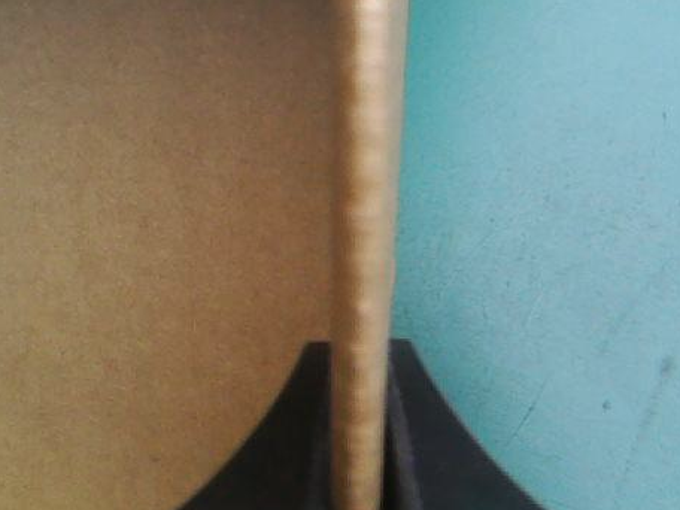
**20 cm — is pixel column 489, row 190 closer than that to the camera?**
No.

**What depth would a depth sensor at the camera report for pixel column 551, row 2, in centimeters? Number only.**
45.9

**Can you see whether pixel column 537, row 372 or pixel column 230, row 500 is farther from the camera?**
pixel column 537, row 372

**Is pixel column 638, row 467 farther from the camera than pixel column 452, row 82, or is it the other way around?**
pixel column 452, row 82

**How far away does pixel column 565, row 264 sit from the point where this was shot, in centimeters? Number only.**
41.2

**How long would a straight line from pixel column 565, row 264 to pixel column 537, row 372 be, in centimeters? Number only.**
6.2

